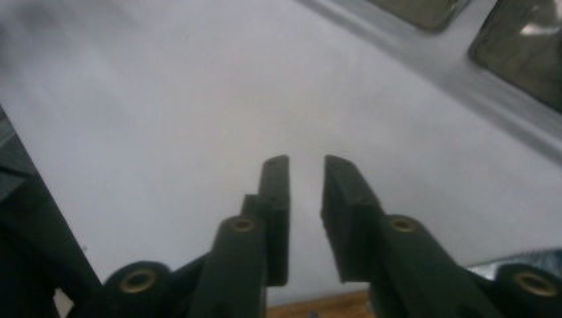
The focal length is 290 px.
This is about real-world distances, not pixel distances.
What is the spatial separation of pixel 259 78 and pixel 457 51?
0.402 feet

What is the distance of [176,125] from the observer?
0.628 feet

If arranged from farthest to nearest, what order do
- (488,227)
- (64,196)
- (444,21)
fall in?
(64,196) > (444,21) > (488,227)

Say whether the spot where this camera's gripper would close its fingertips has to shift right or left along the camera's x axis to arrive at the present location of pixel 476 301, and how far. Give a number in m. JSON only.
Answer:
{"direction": "right", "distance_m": 0.023}

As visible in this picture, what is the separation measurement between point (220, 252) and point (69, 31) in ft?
0.907

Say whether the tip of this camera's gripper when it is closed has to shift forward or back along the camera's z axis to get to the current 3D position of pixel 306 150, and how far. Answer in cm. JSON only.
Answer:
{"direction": "forward", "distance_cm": 5.7}

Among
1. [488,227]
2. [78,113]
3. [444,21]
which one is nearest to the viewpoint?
[488,227]

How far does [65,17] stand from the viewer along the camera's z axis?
24.7cm

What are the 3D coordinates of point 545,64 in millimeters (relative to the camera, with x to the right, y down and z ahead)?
(126, -45, 136)

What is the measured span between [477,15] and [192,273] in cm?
21.3

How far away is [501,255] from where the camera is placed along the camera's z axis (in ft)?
0.441

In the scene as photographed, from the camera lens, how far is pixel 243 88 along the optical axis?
7.55 inches

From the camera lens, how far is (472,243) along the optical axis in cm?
13.8

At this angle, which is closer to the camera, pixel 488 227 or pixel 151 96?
pixel 488 227

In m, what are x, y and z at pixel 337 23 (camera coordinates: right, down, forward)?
(0.038, -0.092, 0.194)

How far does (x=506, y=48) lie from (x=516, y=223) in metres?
0.087

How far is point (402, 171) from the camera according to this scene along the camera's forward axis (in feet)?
0.510

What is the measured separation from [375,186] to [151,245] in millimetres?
132

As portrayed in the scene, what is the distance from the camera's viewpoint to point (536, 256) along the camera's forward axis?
13.1cm

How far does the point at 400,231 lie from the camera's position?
0.215 ft

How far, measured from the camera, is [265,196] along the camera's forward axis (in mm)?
80

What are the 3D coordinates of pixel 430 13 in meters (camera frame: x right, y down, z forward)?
(0.086, -0.084, 0.165)

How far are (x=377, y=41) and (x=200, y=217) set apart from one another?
15.5 centimetres

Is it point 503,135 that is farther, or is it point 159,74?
point 159,74

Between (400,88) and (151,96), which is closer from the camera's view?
(400,88)

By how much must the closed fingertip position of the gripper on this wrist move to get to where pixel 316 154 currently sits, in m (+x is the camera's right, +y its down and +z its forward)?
(0.012, -0.009, 0.055)

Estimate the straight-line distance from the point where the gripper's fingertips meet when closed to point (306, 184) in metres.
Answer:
0.052
